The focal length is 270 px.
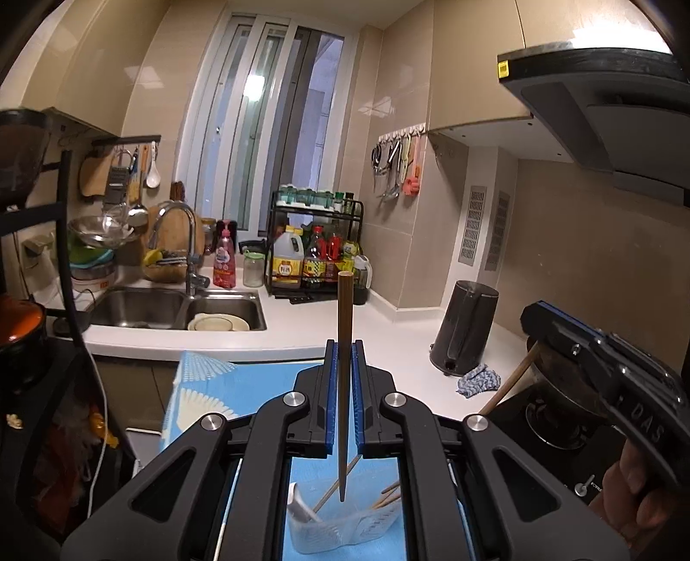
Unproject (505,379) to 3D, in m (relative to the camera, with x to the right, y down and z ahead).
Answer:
(0.469, 0.289, 0.641)

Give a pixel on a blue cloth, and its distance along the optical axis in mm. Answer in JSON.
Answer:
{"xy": [242, 384], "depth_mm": 564}

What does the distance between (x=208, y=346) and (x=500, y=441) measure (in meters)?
0.70

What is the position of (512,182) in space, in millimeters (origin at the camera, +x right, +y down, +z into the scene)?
(626, -369, 807)

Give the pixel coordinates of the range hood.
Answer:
[613, 117]

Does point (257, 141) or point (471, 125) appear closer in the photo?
point (471, 125)

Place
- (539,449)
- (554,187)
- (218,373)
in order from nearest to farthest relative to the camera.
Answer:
(539,449)
(218,373)
(554,187)

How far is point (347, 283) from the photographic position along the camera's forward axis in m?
0.11

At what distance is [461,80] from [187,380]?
1.10 metres

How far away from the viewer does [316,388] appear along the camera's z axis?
0.279 ft

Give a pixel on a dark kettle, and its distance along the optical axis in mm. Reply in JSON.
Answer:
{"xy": [464, 328], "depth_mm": 600}

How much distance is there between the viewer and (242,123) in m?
1.03

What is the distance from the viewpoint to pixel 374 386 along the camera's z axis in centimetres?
8.6

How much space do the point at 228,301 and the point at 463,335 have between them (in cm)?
84.4

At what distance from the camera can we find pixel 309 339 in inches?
29.66

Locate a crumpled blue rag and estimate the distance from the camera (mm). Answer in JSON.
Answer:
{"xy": [479, 380], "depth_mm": 596}

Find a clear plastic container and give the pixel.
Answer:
(341, 533)

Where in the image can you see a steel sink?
(173, 309)

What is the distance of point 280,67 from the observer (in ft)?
3.19

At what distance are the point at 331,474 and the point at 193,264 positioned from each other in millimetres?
882

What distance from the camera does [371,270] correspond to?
1.04m

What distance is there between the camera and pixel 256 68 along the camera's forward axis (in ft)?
3.11

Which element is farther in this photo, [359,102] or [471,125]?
[359,102]
